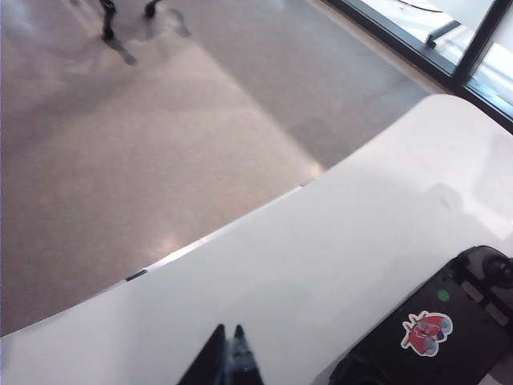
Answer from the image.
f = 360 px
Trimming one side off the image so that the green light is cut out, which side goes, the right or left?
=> Right.
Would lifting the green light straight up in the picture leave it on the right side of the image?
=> Yes.
